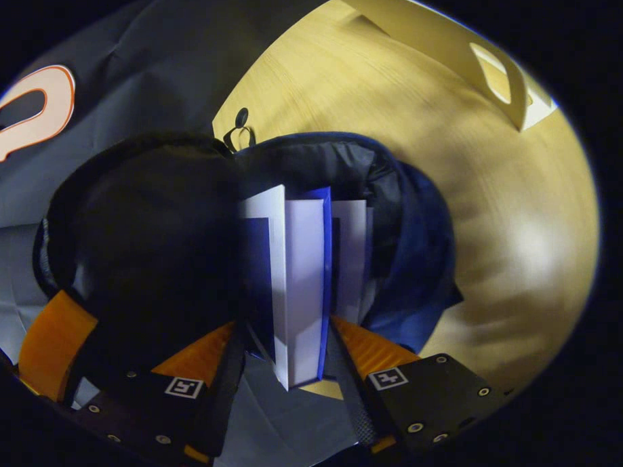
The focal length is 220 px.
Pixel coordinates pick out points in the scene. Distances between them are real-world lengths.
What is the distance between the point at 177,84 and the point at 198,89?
6.1 centimetres

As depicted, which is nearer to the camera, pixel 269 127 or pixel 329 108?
pixel 329 108

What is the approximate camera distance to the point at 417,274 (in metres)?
0.167

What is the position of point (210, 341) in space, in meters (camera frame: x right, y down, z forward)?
(-0.054, 0.071, 0.099)

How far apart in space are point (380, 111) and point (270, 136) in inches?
8.31

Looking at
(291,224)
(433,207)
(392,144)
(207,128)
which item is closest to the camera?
(291,224)

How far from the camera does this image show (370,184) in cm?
19.3

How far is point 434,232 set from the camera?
0.163 meters

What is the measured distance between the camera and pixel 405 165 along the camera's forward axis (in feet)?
0.592

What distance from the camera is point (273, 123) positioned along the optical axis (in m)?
0.338

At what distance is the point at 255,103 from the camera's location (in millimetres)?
366

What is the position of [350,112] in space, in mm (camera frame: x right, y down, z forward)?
(58, -174, 235)

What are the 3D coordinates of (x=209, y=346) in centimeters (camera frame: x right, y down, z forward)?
(-5.3, 7.1, 9.4)

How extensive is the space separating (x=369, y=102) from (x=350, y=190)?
139 mm

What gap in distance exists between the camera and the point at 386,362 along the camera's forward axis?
0.082 meters

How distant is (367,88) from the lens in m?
0.209

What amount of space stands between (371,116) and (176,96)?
18.07 inches

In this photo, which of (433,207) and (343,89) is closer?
(433,207)

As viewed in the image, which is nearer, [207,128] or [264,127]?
[264,127]

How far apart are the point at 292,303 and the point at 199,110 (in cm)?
60.7

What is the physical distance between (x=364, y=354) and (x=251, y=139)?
43.1 cm

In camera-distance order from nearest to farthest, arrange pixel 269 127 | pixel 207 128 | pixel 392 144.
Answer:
pixel 392 144 → pixel 269 127 → pixel 207 128

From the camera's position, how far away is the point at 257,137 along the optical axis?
0.376m
